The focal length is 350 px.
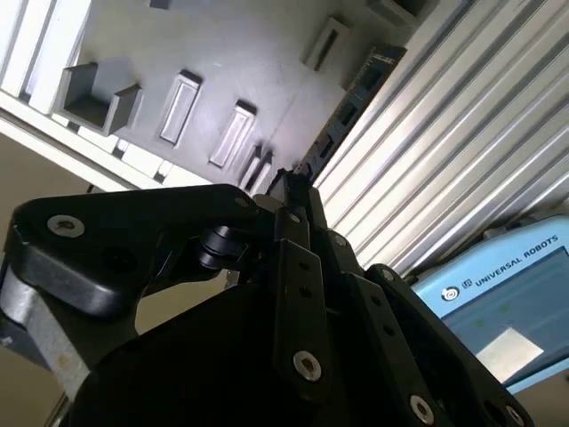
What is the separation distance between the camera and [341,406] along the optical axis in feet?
0.213

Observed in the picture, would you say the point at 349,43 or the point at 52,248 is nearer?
the point at 52,248

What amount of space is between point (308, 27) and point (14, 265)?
247 millimetres

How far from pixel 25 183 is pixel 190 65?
0.195 m

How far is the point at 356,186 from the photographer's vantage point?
0.323 m

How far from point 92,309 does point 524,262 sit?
1.201ft

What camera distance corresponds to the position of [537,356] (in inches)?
15.34

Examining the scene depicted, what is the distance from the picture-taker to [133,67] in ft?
0.868

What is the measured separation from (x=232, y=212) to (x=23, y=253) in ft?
0.171

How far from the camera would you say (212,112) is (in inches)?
11.03

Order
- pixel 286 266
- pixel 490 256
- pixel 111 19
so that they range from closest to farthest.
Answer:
pixel 286 266, pixel 111 19, pixel 490 256

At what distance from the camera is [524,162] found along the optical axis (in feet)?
1.026

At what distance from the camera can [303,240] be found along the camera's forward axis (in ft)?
0.355

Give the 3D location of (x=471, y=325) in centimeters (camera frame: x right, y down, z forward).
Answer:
(19.6, 11.7, 36.4)

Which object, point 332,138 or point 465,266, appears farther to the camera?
point 465,266

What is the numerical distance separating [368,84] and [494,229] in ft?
0.850

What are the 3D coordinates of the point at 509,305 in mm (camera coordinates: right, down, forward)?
(228, 94, 351)

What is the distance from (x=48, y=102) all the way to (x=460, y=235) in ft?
1.281

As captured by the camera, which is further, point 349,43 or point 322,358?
point 349,43

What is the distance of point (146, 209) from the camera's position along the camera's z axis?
0.087 meters

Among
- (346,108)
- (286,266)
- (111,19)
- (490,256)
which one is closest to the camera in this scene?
(286,266)

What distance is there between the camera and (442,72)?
0.276m

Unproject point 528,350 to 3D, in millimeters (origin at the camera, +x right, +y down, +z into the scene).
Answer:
(271, 153, 386)
